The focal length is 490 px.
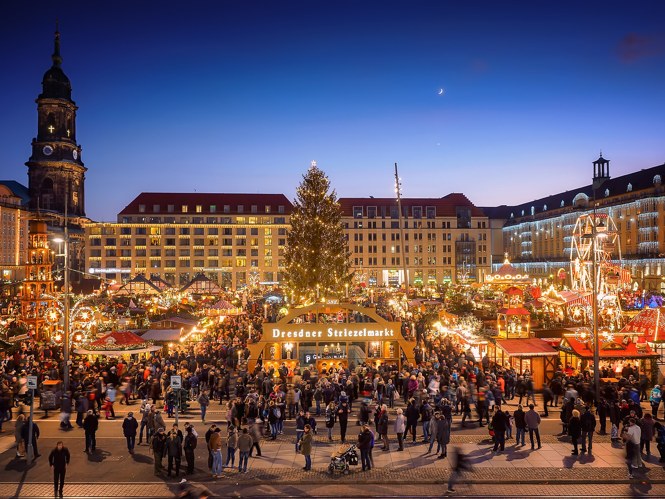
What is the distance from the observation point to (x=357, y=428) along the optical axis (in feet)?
55.2

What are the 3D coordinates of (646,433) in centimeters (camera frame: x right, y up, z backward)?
(867, -507, -1348)

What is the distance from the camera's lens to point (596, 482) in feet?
39.9

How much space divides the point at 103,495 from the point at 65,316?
1015 cm

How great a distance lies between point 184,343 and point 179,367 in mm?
7916

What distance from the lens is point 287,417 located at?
18.3 metres

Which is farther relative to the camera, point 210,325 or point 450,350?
point 210,325

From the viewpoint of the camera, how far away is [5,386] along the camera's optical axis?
18.3 metres

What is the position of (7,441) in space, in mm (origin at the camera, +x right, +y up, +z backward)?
(-10423, -6164, -15451)

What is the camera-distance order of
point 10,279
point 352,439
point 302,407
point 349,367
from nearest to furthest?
1. point 352,439
2. point 302,407
3. point 349,367
4. point 10,279

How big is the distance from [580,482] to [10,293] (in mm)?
64781

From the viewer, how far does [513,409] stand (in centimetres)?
1883

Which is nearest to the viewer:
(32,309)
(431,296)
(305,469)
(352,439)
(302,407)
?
(305,469)

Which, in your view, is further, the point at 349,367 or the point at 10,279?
the point at 10,279

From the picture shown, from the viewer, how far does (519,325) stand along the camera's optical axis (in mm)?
24500

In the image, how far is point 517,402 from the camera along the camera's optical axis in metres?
19.9

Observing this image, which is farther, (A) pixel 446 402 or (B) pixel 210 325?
(B) pixel 210 325

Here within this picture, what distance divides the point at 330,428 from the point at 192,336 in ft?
57.6

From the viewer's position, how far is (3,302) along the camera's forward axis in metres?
45.6

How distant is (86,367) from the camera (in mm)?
23693

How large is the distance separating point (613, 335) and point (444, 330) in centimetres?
1110

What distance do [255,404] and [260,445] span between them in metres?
1.53

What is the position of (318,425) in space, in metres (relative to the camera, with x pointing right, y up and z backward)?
(-0.51, -6.25, -17.18)
